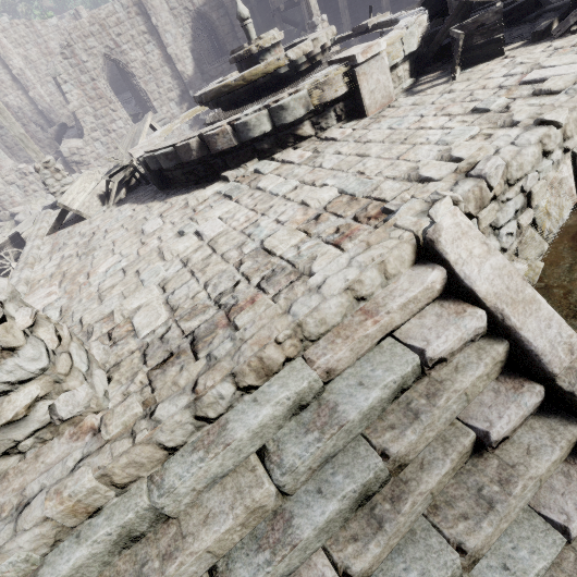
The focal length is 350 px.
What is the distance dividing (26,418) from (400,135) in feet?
14.1

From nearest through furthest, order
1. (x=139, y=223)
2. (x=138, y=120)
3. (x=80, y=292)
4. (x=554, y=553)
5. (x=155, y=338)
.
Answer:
(x=554, y=553), (x=155, y=338), (x=80, y=292), (x=139, y=223), (x=138, y=120)

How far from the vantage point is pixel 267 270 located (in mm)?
2894

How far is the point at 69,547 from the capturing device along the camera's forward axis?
1.81 m

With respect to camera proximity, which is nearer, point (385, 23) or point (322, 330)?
point (322, 330)

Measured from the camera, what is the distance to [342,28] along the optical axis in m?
22.1

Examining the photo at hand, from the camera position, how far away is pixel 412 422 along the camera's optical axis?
2040mm

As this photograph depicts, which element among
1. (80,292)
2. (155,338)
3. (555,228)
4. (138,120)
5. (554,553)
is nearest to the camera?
(554,553)

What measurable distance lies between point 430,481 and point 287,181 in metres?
3.43

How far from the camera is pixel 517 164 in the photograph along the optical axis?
2565 millimetres

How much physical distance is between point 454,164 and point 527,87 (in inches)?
66.6

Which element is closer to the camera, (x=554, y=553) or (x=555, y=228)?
(x=554, y=553)

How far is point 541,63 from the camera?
3.87 metres

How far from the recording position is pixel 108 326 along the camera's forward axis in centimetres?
328

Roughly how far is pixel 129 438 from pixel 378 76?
5.32 meters

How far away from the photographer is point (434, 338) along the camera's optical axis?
7.05 feet

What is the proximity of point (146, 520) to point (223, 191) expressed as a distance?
416 cm

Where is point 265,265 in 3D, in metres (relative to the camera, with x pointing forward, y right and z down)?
(2.98, -0.20, -0.20)

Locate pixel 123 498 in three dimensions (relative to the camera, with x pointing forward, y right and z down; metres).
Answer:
(1.90, -0.89, 1.14)

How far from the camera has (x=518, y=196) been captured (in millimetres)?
2630

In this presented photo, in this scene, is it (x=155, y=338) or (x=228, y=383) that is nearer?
(x=228, y=383)

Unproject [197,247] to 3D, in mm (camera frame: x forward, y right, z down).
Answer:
(3870, -1002, -450)

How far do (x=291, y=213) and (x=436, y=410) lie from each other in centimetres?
229
